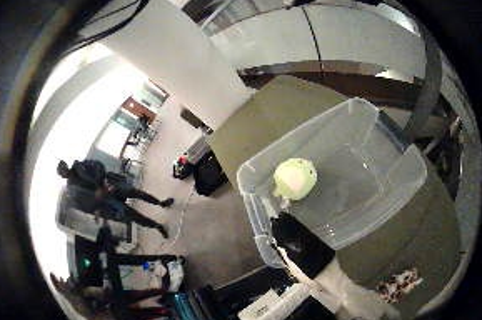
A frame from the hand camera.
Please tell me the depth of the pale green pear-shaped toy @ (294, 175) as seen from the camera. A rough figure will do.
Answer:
0.36 metres.
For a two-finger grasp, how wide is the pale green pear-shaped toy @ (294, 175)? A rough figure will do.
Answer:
0.14 metres.
